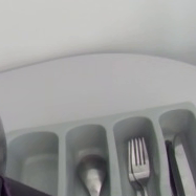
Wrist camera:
measured depth of the spot at pixel (116, 92): 44.6 centimeters.
measured depth of the fork at pixel (140, 164): 32.1 centimeters.
measured depth of the spoon at pixel (89, 175): 31.5 centimeters.
measured depth of the organizer at pixel (38, 144): 33.8 centimeters.
